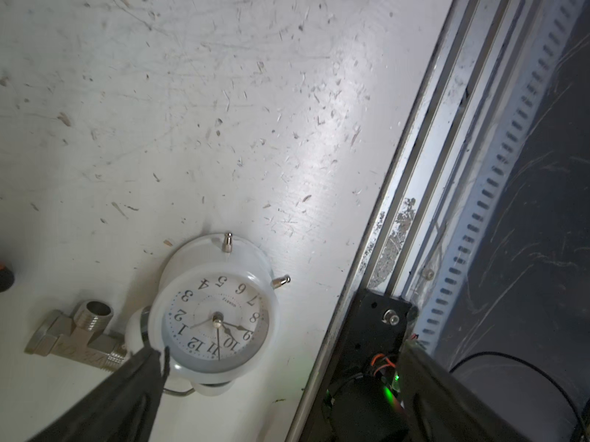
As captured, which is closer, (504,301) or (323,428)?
(323,428)

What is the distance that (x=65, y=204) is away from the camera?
0.151 m

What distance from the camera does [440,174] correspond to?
233mm

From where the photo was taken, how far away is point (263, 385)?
0.727 ft

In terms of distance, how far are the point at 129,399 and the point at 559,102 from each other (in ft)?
1.298

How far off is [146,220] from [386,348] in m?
0.223

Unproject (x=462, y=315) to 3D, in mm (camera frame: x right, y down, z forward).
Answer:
(179, 95, 276)

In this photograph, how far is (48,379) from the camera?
16.8cm

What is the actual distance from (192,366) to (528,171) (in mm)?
348

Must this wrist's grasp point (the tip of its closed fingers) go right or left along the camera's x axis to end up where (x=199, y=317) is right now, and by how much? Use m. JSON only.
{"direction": "left", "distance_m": 0.056}

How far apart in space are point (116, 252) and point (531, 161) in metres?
0.383

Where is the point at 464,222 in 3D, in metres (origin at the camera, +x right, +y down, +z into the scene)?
(0.164, 0.001, 0.251)

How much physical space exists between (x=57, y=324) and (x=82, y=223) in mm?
62

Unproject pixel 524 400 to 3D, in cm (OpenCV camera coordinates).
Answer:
(30.5, 22.5, 34.7)

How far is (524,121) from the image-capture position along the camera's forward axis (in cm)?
24.9

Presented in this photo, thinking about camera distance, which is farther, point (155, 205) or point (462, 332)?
point (462, 332)

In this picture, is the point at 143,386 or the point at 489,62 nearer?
the point at 143,386

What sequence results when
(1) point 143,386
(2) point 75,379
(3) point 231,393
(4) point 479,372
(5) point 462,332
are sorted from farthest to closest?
1. (4) point 479,372
2. (5) point 462,332
3. (3) point 231,393
4. (2) point 75,379
5. (1) point 143,386

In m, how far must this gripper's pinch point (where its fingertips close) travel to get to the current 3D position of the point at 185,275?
0.078

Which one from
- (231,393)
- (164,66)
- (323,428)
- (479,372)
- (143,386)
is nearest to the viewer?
(143,386)

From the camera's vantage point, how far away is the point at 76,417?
0.059 m

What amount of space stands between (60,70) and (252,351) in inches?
7.90

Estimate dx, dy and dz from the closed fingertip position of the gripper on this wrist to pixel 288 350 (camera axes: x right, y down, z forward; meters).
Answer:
(-0.001, 0.059, 0.127)

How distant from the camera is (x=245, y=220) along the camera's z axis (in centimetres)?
18.9

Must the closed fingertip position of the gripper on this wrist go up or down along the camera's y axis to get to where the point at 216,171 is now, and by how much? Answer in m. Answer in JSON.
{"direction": "up", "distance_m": 0.084}

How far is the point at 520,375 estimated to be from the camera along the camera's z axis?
33.1cm

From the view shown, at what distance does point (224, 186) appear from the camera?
17.9 centimetres
